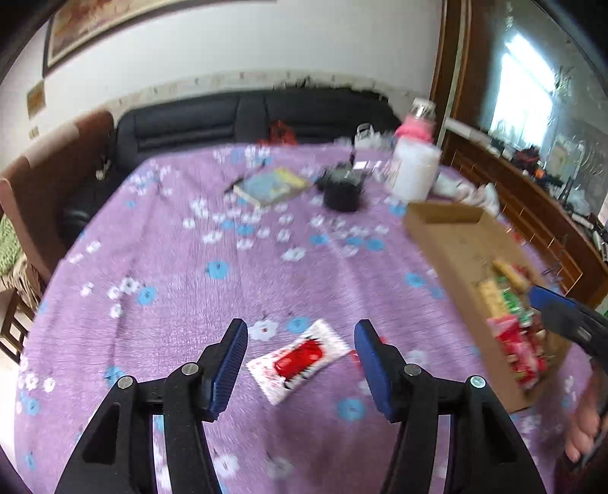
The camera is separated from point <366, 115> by 121.4 cm.
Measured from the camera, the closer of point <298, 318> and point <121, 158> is point <298, 318>.
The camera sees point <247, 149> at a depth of 48.6 cm.
